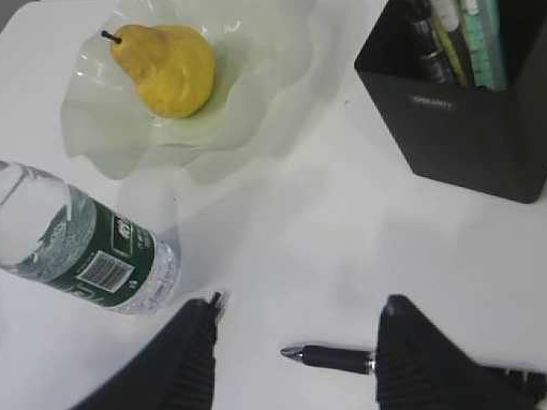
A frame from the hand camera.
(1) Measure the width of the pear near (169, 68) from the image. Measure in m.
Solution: Approximately 0.070 metres.
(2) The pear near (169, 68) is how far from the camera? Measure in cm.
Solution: 40.5 centimetres from the camera.
